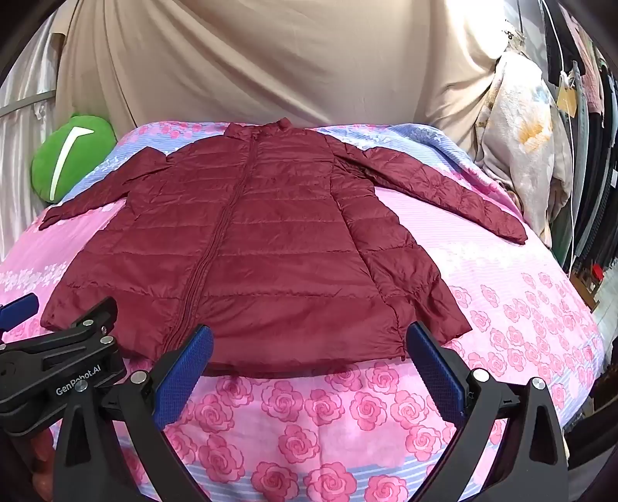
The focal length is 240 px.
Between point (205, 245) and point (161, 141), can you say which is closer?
point (205, 245)

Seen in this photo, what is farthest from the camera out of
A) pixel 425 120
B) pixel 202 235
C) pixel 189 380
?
pixel 425 120

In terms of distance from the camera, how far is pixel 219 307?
203mm

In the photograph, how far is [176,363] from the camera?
0.243 feet

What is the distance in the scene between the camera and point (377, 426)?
15.0 centimetres

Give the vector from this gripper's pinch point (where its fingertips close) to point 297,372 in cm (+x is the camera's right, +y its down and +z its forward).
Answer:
(-1.1, 5.8, 5.7)

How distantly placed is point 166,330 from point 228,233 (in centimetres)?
13.9

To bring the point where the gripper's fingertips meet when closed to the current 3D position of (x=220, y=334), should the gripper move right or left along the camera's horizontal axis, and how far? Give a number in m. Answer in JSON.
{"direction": "left", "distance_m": 0.074}

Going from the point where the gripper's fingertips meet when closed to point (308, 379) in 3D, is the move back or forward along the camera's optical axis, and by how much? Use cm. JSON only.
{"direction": "forward", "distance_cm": 5.2}

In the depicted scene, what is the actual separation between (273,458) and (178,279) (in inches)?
7.59

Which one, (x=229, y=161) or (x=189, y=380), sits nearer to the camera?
(x=189, y=380)

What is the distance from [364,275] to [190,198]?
0.916 ft

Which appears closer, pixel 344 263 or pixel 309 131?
pixel 344 263

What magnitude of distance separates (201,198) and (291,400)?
0.984 feet

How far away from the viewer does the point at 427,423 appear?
5.79 inches

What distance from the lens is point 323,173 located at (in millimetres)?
402

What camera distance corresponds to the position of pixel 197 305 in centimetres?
20.6

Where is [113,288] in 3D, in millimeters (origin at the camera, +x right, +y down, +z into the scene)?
(-220, 32, 202)

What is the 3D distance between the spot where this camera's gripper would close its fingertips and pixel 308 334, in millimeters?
60

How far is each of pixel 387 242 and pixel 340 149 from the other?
282 millimetres

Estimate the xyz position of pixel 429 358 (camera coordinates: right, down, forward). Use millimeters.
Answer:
(49, 41, 84)

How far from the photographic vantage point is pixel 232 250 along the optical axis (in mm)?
258

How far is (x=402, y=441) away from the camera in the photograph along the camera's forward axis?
13.8 centimetres

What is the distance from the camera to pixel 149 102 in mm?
500

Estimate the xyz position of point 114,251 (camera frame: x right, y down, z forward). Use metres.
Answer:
(-0.260, -0.010, 0.244)

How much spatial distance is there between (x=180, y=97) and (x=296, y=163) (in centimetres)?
48.2

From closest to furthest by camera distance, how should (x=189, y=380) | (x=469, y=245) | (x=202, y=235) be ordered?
(x=189, y=380)
(x=202, y=235)
(x=469, y=245)
